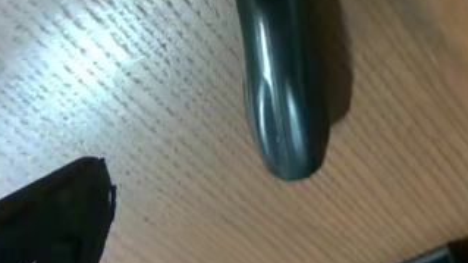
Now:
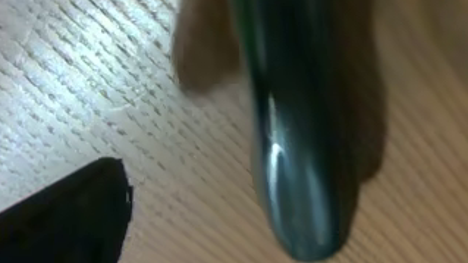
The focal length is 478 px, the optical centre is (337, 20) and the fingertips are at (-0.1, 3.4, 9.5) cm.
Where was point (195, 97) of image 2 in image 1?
[198, 48]
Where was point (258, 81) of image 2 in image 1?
[249, 22]
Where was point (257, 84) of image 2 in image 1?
[248, 28]
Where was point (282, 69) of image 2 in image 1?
[268, 11]
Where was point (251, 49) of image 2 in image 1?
out of view
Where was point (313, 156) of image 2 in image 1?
[292, 80]
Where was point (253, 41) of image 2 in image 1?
out of view
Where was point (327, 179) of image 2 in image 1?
[303, 103]
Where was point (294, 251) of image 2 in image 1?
[278, 172]
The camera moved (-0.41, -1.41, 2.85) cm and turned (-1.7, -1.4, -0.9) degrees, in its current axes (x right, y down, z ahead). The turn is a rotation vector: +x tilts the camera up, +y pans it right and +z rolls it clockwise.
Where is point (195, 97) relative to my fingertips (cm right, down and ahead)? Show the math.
Match in image 1: (198, 48)
Lens distortion: small
Corrected for the turn = (198, 48) rotated by (1.7, 1.4, 0.9) degrees = (210, 32)
Parallax in y = 32 − 97 = -65 px
Pixels from centre = 32 − 20 = 12 px
Depth = (focal length × move down − pixels from centre × move ahead) / parallax = (478 × (-1.41) − 12 × 2.85) / (-65) = (-673.98 − 34.2) / (-65) = -708.18 / (-65) = 10.9 cm
Right of the camera = (x − centre x) × depth / focal length = (195 − 337) × 10.9 / 478 = -3.2 cm
Down from the camera = (y − centre y) × depth / focal length = (97 − 20) × 10.9 / 478 = 1.8 cm
Offset = (right, down, depth) − fingertips = (-3.2, 1.8, 10.9) − (-0.1, 3.4, 9.5) = (-3.1, -1.6, 1.4) cm
Between the fingers? no
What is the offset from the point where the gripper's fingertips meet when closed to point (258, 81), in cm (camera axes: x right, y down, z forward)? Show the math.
Match in image 1: (249, 22)
Lens distortion: small
Corrected for the turn = (249, 22) rotated by (1.7, 1.4, 0.9) degrees = (261, 7)
Parallax in y = 7 − 81 = -74 px
Pixels from centre = 7 − 20 = -13 px
Depth = (focal length × move down − pixels from centre × move ahead) / parallax = (478 × (-1.41) − (-13) × 2.85) / (-74) = (-673.98 − (-37.05)) / (-74) = -636.93 / (-74) = 8.6 cm
Right of the camera = (x − centre x) × depth / focal length = (258 − 337) × 8.6 / 478 = -1.4 cm
Down from the camera = (y − centre y) × depth / focal length = (81 − 20) × 8.6 / 478 = 1.1 cm
Offset = (right, down, depth) − fingertips = (-1.4, 1.1, 8.6) − (-0.1, 3.4, 9.5) = (-1.3, -2.3, -0.9) cm
Between the fingers? no
